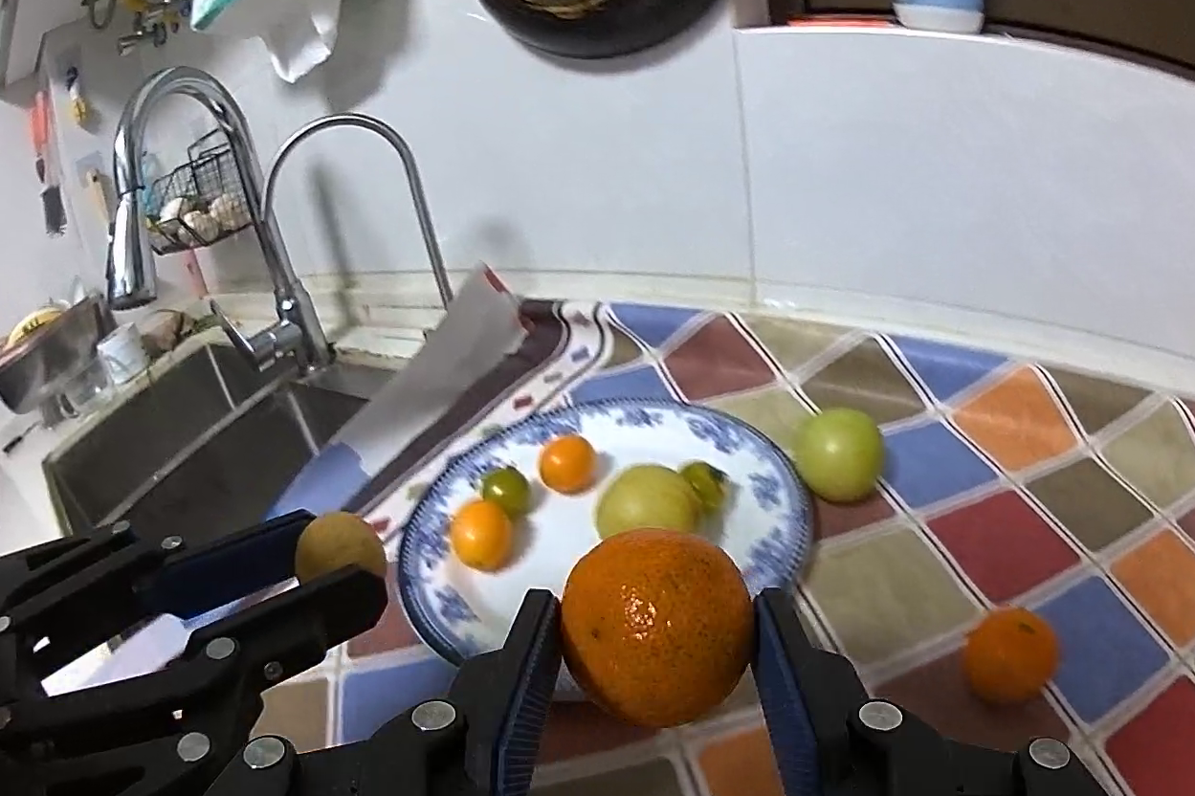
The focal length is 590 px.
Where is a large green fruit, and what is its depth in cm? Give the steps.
Position in the image: (840, 453)
Edges: (839, 408), (839, 502)
Apparent span = 502 - 408 = 94 px
True span: about 4.9 cm
Distance = focal length * true span / apparent span = 590 * 4.9 / 94 = 30.8 cm
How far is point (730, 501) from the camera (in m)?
0.316
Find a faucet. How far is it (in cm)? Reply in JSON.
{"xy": [298, 337], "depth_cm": 56.6}
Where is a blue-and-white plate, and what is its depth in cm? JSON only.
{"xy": [463, 608], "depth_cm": 26.8}
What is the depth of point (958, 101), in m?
0.278
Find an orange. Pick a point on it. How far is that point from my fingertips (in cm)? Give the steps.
Where the fingertips would meet: pixel (659, 608), depth: about 12.9 cm
Orange: pixel (654, 605), depth: about 10.5 cm
Ahead = object depth - fingertip depth = 10.5 - 12.9 = -2.4 cm
Right of the fingertips: about -0.1 cm
Down from the fingertips: about -0.8 cm
Straight-line distance = sqrt(ahead^2 + right^2 + down^2) = sqrt((-2.4)^2 + (-0.1)^2 + (-0.8)^2) = 2.5 cm
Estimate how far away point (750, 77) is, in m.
0.328
